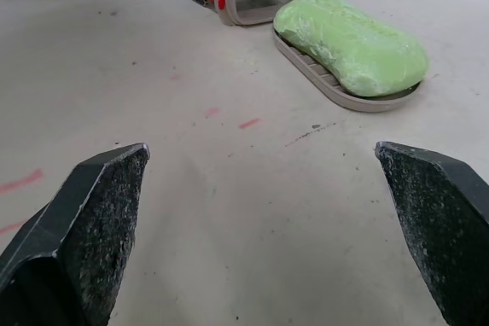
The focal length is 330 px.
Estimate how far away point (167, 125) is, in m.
0.15
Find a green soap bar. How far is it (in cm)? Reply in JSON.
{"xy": [375, 60], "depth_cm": 15.9}
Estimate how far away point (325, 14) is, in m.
0.18
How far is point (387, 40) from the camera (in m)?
0.17
